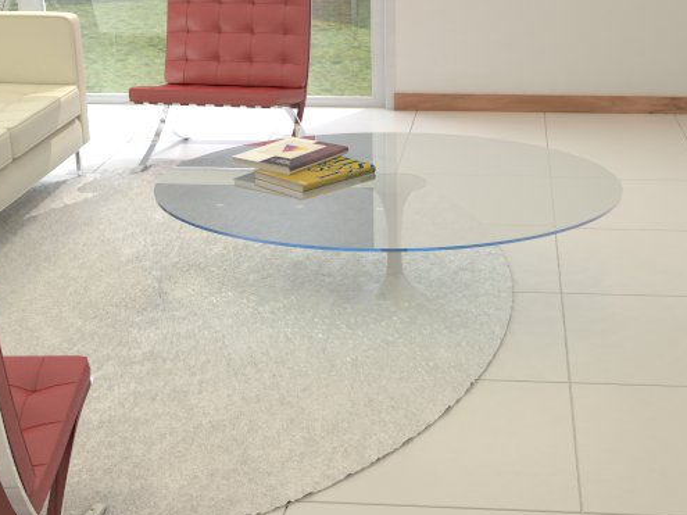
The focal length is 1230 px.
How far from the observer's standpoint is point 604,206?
3.77 metres

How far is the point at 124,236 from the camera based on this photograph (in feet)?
15.8

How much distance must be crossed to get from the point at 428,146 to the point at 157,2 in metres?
2.88

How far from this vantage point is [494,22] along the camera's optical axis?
6.55 meters

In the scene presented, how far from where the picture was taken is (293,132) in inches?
227

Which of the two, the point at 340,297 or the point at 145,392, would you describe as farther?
the point at 340,297

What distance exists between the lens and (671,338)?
3.81m

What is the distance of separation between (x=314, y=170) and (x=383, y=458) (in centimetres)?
128

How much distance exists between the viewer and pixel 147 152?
19.0ft

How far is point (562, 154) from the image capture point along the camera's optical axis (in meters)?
4.33

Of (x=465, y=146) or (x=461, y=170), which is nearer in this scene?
(x=461, y=170)

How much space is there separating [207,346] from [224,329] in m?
0.12

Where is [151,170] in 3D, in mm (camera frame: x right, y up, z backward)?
(-878, 403, -5692)

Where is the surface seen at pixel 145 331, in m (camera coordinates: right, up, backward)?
(-0.63, -0.23, -3.94)

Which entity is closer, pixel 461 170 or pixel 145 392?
pixel 145 392

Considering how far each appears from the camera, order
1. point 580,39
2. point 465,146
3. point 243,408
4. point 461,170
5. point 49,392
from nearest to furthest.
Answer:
point 49,392 < point 243,408 < point 461,170 < point 465,146 < point 580,39

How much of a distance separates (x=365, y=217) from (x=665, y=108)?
11.1ft

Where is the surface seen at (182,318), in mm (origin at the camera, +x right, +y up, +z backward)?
(-521, -198, -4024)

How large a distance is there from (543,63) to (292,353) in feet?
11.0

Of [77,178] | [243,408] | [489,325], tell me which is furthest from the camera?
[77,178]

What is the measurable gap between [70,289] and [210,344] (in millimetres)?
732

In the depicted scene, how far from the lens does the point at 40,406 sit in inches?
105

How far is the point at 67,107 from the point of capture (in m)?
5.28
